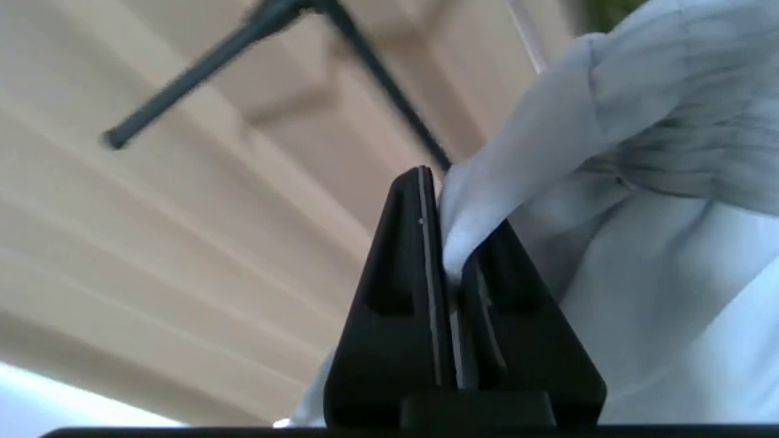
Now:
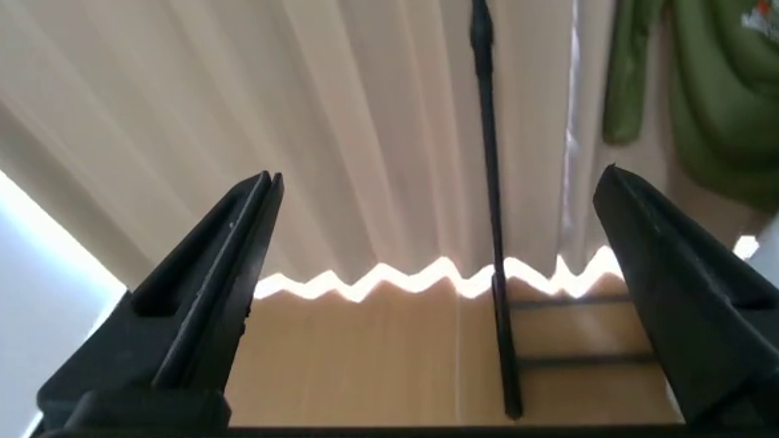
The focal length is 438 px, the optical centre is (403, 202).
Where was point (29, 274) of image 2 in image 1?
out of view
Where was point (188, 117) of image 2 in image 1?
[228, 302]
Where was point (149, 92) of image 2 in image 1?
[187, 296]
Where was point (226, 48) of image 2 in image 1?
[234, 245]
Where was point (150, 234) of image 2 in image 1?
[240, 393]
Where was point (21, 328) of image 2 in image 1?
out of view
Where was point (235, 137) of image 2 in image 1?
[276, 303]
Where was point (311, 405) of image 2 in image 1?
out of view
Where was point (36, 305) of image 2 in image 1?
out of view
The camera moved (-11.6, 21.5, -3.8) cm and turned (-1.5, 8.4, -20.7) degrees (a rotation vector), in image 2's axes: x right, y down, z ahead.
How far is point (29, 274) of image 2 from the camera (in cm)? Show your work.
Match in image 1: out of view, so can't triangulate
Depth: about 127.3 cm
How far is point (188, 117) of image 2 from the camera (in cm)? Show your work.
Match in image 1: (228, 302)
Lens distortion: small
Without the rotation = (228, 302) rotated by (1.5, -8.4, 20.7) degrees = (126, 212)
Parallax in y = 212 - 117 = 95 px
Pixels from centre = 212 - 202 = 10 px
Depth = (focal length * move down - pixels from centre * move ahead) / parallax = (438 * 21.5 - 10 * (-3.8)) / 95 = (9417 - (-38)) / 95 = 9455 / 95 = 99.5 cm
